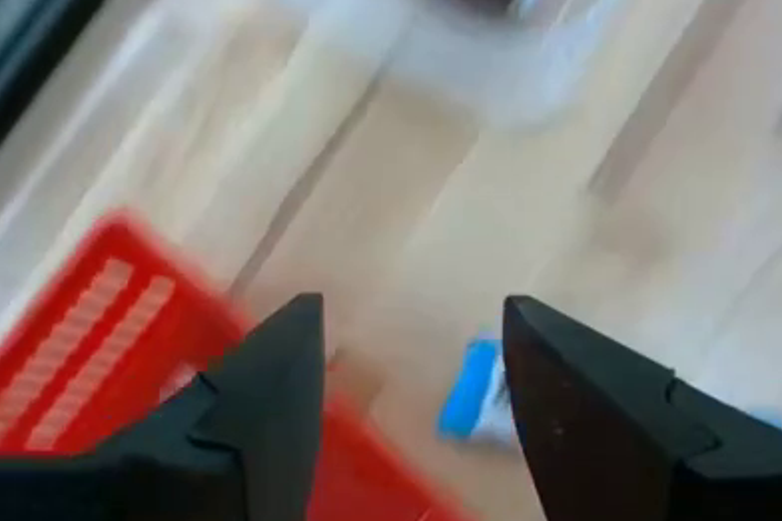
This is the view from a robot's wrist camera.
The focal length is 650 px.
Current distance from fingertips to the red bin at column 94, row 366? 174 millimeters.
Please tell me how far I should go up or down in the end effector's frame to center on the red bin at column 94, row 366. Down 82 millimeters.
